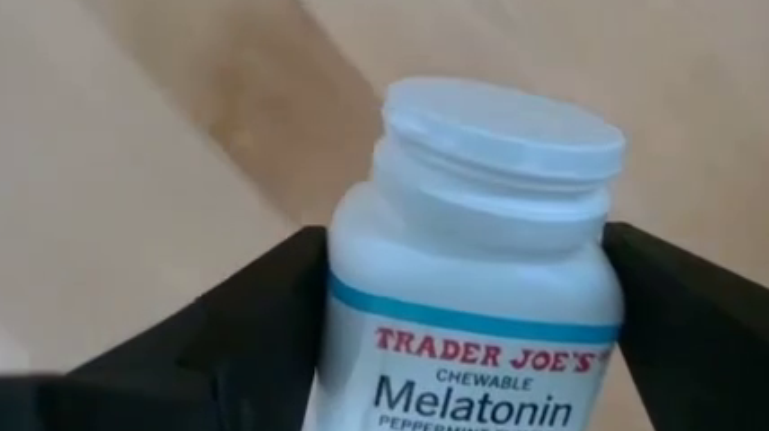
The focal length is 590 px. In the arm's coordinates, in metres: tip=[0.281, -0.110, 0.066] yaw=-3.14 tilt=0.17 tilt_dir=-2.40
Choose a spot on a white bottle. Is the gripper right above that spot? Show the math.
White bottle: pixel (477, 302)
Going straight down, the gripper lands at: (457, 259)
Gap right in the image: about -0.003 m
Gap up in the image: about 0.004 m
Image right, in the arm's axes = (cos(yaw), sin(yaw)) = (cos(-3.14), sin(-3.14)) = (-1.000, -0.002)
Image up, in the arm's axes = (-sin(yaw), cos(yaw)) = (0.002, -1.000)
Move = gap right * image right + gap up * image up = -0.003 * (-1.000, -0.002) + 0.004 * (0.002, -1.000) = (0.003, -0.004) m
New position = tip + move = (0.281, -0.110) + (0.003, -0.004) = (0.284, -0.114) m
Length of the move = sqrt(0.003^2 + (-0.004)^2) = 0.005 m
Lined up (within 0.02 m)? 0.005 < 0.02, so yes
